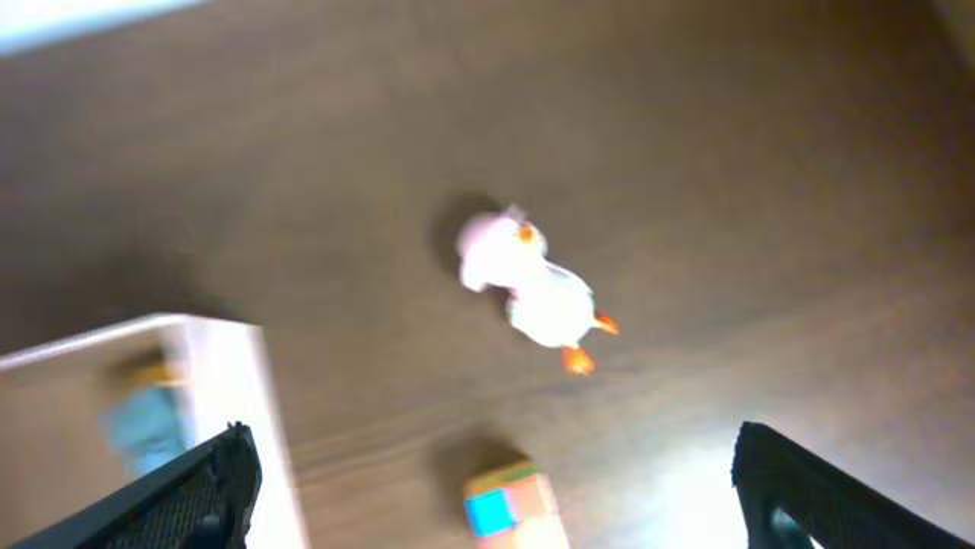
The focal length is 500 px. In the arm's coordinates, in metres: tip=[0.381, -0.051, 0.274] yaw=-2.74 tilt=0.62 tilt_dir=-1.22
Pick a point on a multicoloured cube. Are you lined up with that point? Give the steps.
Multicoloured cube: pixel (512, 511)
Where the gripper would land if it went straight down: (471, 392)
Error right in the image ≈ 0.026 m
Error up in the image ≈ -0.072 m
Image right, in the arm's axes = (cos(yaw), sin(yaw)) = (cos(-2.74), sin(-2.74)) = (-0.920, -0.391)
Image up, in the arm's axes = (-sin(yaw), cos(yaw)) = (0.391, -0.920)
Move = error right × image right + error up × image up = 0.026 × (-0.920, -0.391) + (-0.072) × (0.391, -0.920) = (-0.052, 0.056) m
Target = tip + move = (0.381, -0.051) + (-0.052, 0.056) = (0.329, 0.005) m
Distance to move = √((-0.052)² + 0.056²) = 0.076 m
Lined up (within 0.02 m)? 0.076 ≥ 0.02, so no
